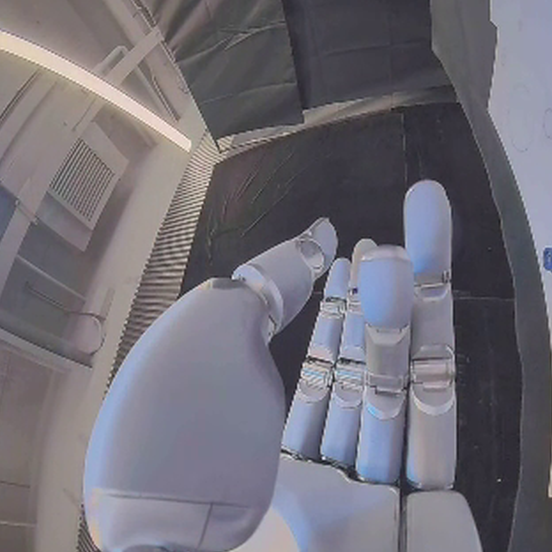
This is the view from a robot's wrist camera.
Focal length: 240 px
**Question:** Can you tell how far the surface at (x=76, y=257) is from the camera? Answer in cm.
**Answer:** Close to 148.8 centimeters.

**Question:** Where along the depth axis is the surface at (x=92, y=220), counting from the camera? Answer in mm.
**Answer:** I'd estimate 1586 millimeters.

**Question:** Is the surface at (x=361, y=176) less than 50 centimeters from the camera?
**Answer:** no

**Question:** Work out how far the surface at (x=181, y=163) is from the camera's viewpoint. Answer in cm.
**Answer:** 186.1 centimeters, roughly.

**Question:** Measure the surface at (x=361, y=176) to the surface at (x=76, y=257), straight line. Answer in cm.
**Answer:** About 196.4 centimeters apart.

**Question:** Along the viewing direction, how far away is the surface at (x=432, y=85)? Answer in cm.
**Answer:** Close to 104.8 centimeters.

